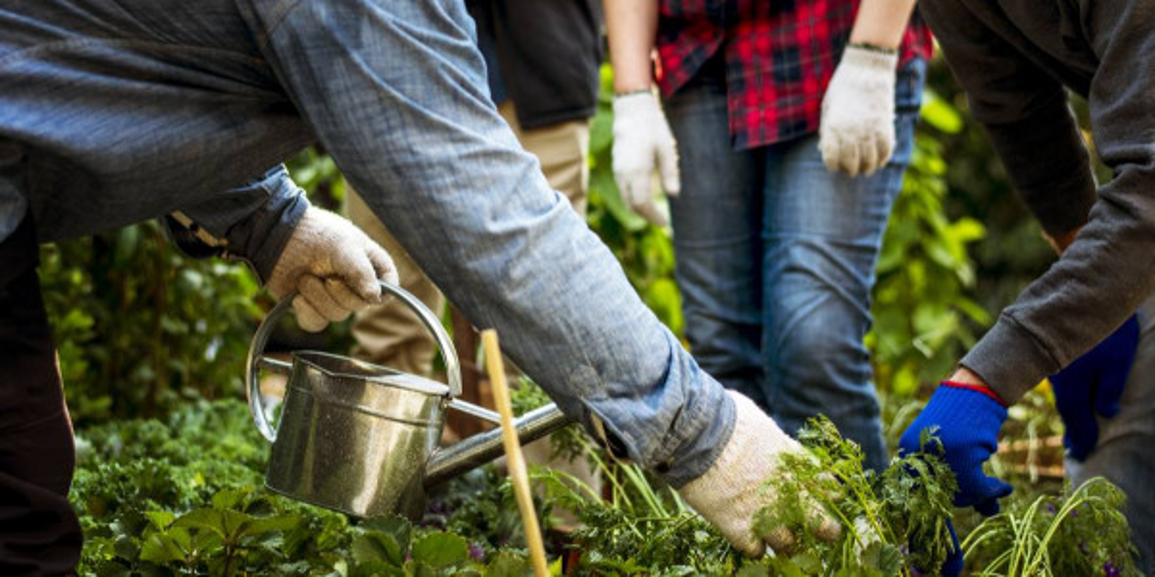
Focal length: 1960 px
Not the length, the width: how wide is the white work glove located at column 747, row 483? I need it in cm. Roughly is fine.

I'd estimate 11 cm.

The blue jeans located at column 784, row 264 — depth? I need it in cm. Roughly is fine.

It's 217 cm away.

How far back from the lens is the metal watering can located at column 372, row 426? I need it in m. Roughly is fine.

Estimated at 1.70 m.

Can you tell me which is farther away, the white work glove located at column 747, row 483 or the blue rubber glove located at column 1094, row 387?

The blue rubber glove is further away.

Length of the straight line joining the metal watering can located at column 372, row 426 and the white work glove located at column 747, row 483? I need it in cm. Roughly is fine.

Roughly 33 cm.

